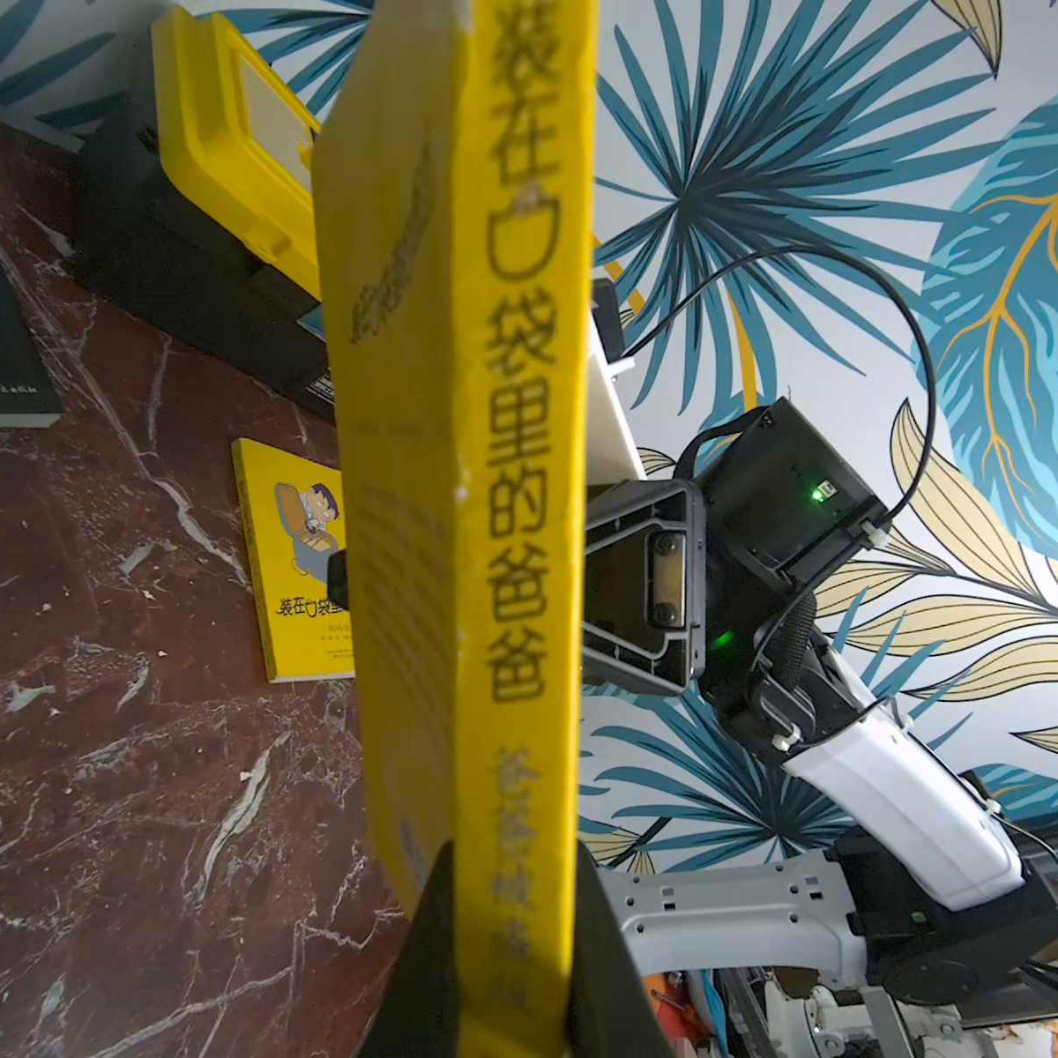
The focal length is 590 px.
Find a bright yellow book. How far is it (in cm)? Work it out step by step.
Pixel: (293, 490)
Edge pixels: (285, 453), (317, 678)
Size in pixels = sqrt((317 - 285)^2 + (678 - 453)^2) = 227 px
True size: about 21.0 cm
Depth = focal length * true size / size in pixels = 590 * 21.0 / 227 = 54.6 cm
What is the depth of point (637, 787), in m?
0.790
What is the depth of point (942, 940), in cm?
37.1
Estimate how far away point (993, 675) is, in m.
0.636
